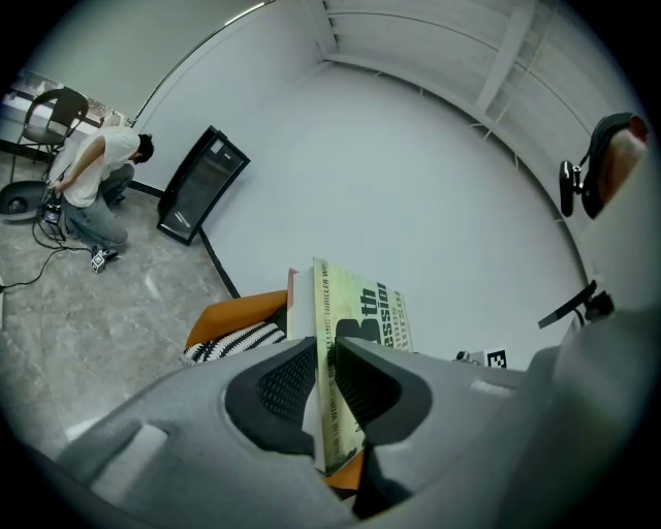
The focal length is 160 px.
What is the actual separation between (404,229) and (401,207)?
0.114 metres

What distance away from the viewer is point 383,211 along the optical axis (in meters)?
0.696

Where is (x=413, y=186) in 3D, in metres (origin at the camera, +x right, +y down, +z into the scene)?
(0.416, -0.385, 0.682)

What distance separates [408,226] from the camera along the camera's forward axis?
67.5cm

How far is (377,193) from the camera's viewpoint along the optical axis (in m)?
0.704

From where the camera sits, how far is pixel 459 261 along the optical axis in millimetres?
631

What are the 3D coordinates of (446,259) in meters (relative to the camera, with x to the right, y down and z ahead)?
(0.550, -0.016, 0.641)

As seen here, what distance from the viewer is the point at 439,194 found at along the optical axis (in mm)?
661

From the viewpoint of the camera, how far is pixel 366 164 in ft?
2.370

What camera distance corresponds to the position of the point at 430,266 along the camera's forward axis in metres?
0.650

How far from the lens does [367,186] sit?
0.714m

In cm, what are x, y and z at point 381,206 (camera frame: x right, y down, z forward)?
(24.3, -27.3, 69.9)

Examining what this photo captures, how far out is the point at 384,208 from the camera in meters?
0.696
